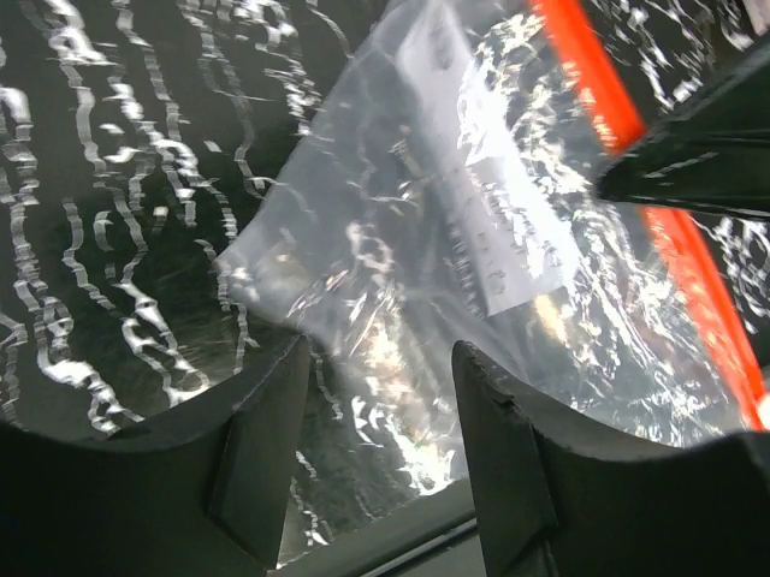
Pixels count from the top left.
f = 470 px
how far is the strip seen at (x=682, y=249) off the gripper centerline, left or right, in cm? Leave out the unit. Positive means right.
+12.0

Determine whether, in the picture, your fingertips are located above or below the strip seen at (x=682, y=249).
below

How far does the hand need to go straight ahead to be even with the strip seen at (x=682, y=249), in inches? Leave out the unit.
2.1

